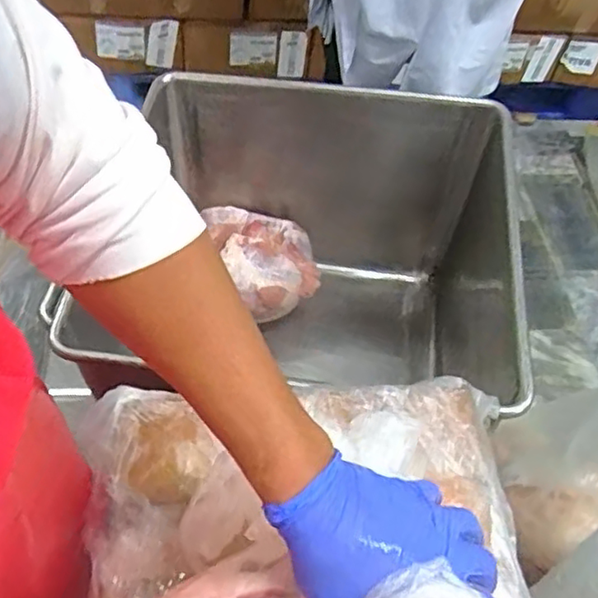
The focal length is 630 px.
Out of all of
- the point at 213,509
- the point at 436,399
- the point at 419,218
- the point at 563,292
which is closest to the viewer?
the point at 213,509

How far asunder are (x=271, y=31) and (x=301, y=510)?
5.887 ft

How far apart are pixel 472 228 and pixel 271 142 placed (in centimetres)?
47.7

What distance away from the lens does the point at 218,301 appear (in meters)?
0.37

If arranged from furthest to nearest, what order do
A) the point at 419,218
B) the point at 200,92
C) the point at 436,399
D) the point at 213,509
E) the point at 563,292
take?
the point at 563,292 → the point at 419,218 → the point at 200,92 → the point at 436,399 → the point at 213,509

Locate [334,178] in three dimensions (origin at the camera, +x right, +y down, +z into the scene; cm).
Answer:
(7.8, -27.0, 143.2)

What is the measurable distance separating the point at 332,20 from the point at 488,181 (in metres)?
0.47

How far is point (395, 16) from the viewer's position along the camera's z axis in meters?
1.26

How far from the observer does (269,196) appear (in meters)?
1.47

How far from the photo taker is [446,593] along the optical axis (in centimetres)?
35.5

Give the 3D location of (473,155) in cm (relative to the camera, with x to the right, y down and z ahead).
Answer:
(34.0, -28.1, 126.9)

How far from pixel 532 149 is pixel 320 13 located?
105.8 centimetres

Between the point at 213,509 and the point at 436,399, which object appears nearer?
the point at 213,509

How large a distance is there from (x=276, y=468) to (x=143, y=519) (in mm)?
301

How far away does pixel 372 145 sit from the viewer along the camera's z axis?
138.8 cm

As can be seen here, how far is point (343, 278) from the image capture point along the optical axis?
154.8cm

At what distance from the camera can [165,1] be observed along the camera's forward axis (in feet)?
6.07

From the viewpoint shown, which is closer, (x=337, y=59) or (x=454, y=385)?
(x=454, y=385)

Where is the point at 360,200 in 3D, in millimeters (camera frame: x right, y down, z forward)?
(144, -235, 1530)

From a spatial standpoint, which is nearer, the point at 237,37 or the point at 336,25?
the point at 336,25

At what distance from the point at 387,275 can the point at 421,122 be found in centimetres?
40.5

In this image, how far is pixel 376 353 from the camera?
141.8 centimetres

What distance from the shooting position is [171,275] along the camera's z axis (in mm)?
351
